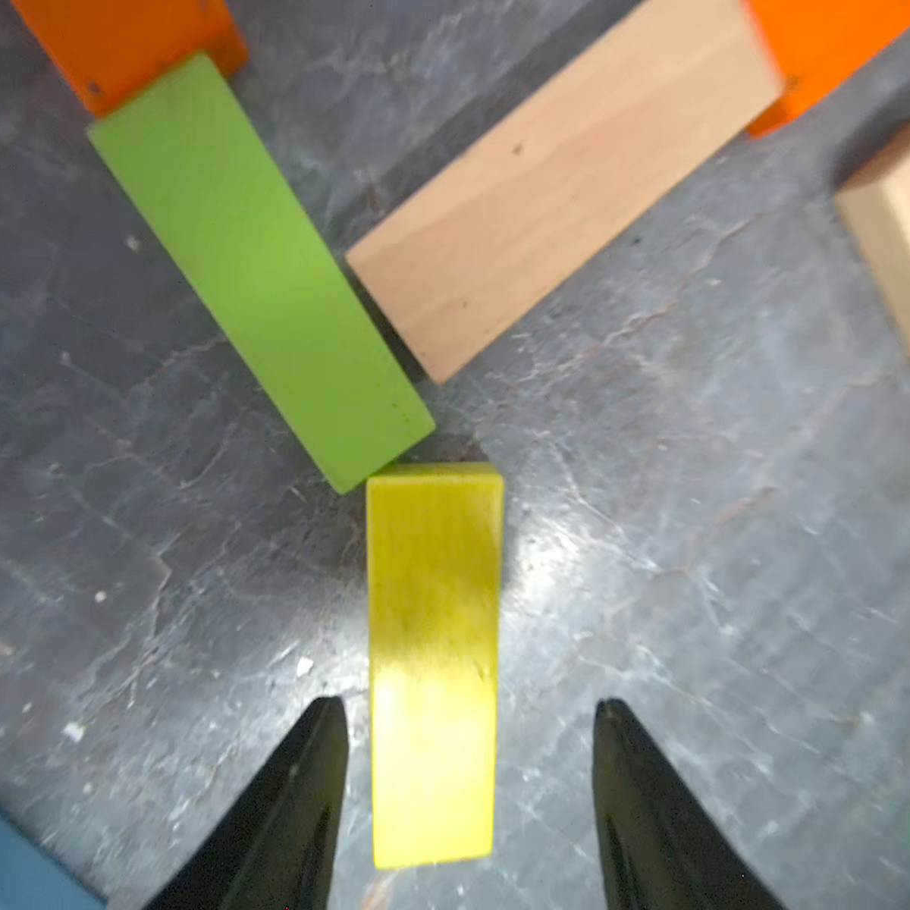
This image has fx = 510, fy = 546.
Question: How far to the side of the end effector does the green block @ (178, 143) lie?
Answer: left: 5.0 centimeters

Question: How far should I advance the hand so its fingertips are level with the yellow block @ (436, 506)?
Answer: roughly 2.7 centimeters

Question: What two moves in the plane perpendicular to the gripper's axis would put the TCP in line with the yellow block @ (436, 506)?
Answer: left: 0.6 centimeters, then up: 2.8 centimeters

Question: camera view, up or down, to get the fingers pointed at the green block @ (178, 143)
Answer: up

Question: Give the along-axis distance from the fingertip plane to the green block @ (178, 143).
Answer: roughly 3.9 centimeters

